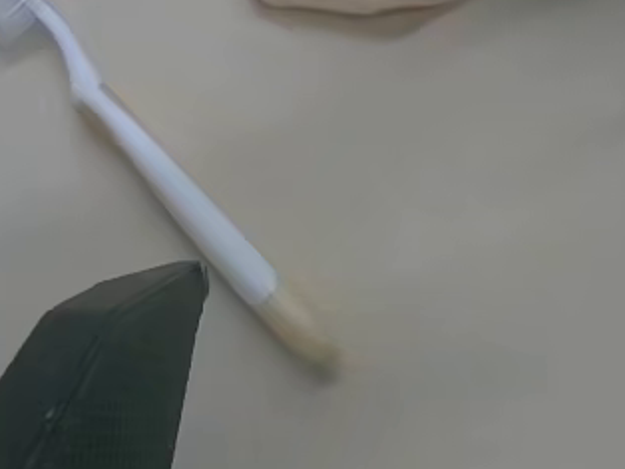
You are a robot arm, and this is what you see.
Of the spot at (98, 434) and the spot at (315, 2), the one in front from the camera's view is the spot at (98, 434).
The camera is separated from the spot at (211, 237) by 0.213 metres.
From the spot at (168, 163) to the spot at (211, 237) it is 0.031 metres.
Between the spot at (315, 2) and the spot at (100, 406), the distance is 0.214 metres.
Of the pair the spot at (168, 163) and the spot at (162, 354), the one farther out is the spot at (168, 163).
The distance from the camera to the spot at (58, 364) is 0.071 metres.
